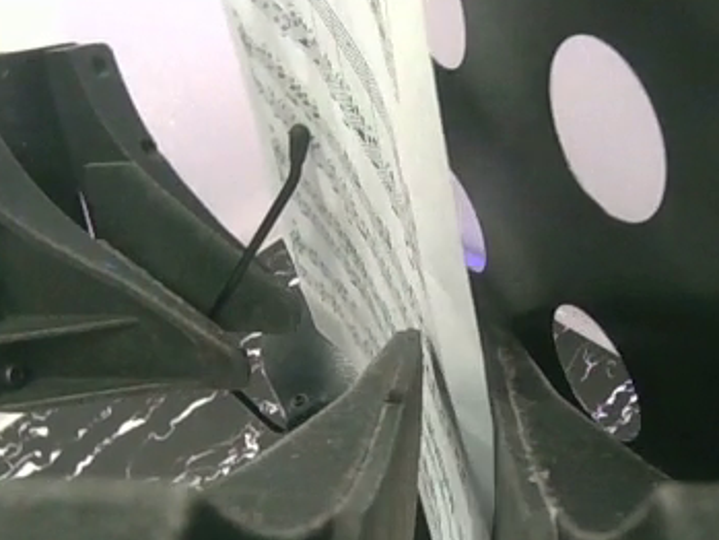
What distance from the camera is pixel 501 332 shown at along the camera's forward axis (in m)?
0.14

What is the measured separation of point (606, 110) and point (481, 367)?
5.4cm

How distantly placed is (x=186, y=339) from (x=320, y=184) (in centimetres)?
6.1

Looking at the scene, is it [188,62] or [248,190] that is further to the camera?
[248,190]

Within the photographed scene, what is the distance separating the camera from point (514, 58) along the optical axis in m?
0.10

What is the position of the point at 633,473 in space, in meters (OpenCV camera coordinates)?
(0.028, 0.021, 0.079)

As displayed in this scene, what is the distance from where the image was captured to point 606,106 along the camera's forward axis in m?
0.08

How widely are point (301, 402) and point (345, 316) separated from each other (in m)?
0.06

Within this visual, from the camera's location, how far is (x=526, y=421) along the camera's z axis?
0.10m

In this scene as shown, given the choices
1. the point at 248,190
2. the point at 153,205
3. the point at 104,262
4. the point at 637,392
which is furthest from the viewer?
the point at 248,190

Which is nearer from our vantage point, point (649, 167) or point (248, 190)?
point (649, 167)

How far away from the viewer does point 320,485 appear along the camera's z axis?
8.0 centimetres

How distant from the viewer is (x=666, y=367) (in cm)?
9.5

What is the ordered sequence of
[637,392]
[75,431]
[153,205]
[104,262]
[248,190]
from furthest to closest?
1. [248,190]
2. [75,431]
3. [153,205]
4. [104,262]
5. [637,392]

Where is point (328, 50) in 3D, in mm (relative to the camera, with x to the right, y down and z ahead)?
(-6, -47, 175)

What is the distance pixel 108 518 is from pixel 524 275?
9.7cm

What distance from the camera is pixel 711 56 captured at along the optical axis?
0.214ft

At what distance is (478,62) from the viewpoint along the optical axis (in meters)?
0.11

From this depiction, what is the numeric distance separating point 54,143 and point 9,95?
2.2 cm

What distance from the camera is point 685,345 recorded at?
89mm

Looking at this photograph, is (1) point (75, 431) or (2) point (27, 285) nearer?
(2) point (27, 285)

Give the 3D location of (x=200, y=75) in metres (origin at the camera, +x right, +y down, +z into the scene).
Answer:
(-0.186, -0.232, 0.981)

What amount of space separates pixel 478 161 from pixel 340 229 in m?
0.12
